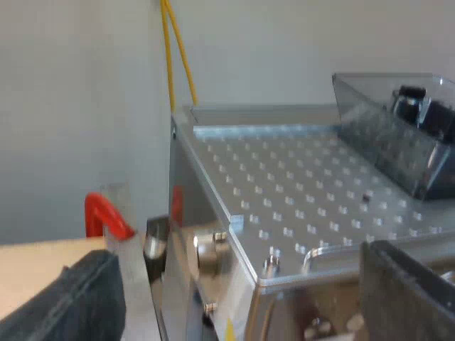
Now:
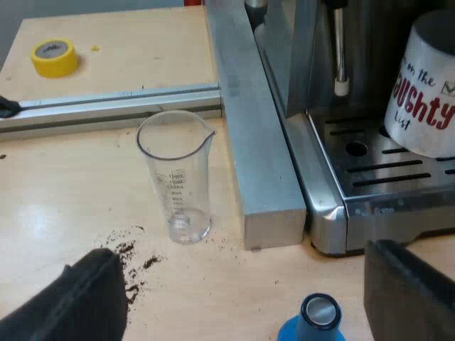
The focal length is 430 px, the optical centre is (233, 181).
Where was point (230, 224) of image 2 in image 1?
out of view
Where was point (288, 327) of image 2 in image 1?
out of view
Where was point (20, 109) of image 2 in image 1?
out of view
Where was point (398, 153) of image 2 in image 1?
out of view
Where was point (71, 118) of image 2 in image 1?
out of view
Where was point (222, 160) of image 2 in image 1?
out of view
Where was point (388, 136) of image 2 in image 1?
out of view
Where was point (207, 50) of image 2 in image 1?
hidden
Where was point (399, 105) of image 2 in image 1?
out of view
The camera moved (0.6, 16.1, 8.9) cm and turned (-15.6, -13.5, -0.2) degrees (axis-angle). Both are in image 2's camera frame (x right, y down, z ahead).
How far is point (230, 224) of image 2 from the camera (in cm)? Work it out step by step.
In image 1: out of view, so can't triangulate
Estimated depth ~ 39.7 cm
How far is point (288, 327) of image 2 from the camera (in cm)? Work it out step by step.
In image 1: out of view, so can't triangulate
Estimated depth ~ 29.1 cm
